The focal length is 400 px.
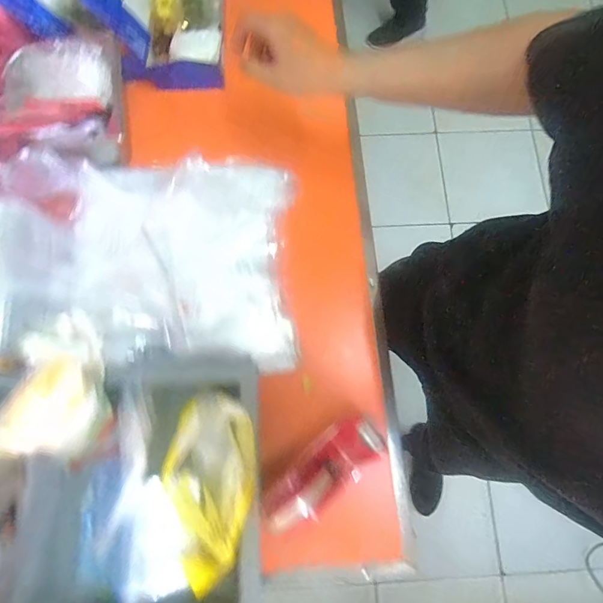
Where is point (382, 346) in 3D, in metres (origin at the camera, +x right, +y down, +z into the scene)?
(0.113, 0.063, 0.553)

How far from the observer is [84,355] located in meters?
0.36

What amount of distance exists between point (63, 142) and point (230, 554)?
1.659 ft

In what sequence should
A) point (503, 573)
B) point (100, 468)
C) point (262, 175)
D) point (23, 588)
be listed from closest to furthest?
point (23, 588) < point (100, 468) < point (262, 175) < point (503, 573)

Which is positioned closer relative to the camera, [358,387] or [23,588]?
[23,588]

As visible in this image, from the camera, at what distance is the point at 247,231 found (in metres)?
0.55

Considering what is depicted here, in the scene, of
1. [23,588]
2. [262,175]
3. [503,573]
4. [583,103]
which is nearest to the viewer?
[583,103]

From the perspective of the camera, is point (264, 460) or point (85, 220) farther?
point (85, 220)

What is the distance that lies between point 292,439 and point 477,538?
1.06 metres

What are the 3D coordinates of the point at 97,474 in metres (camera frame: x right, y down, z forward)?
(-0.242, 0.206, 0.470)

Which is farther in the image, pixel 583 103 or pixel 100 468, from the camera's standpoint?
pixel 100 468

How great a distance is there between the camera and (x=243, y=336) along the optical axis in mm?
521

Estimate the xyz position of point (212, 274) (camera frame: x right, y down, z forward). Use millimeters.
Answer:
(-117, -35, 522)

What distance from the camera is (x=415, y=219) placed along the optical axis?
1.38 meters

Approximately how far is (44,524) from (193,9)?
707 millimetres

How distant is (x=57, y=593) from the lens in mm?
387

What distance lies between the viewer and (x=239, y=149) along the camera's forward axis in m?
0.77

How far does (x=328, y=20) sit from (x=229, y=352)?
0.61 m

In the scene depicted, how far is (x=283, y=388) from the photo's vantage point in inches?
20.08

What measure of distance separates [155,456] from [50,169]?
370mm

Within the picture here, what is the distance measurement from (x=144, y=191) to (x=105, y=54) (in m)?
0.18

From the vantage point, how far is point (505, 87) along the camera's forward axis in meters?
0.39

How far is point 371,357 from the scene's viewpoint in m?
0.55
